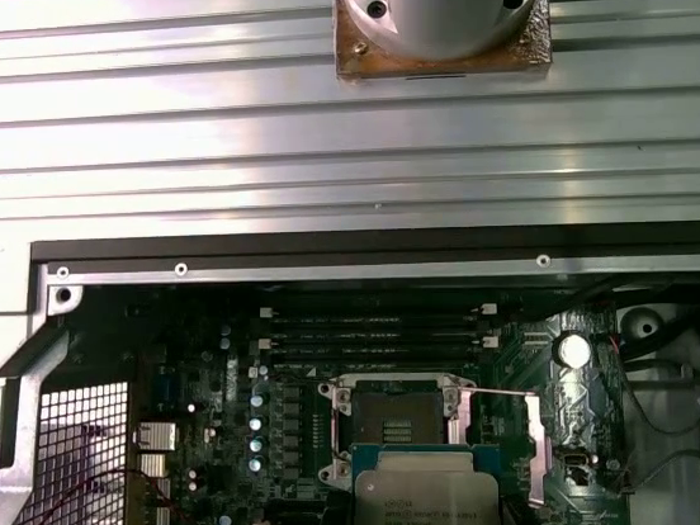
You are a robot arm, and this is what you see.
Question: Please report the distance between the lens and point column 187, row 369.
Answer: 0.342 meters

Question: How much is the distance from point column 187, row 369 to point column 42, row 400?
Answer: 0.126 meters

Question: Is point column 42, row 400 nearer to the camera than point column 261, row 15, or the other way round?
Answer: point column 42, row 400

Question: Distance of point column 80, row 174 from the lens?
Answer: 0.399 meters

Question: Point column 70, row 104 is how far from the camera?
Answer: 0.410 meters

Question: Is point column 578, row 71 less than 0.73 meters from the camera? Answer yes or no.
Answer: yes

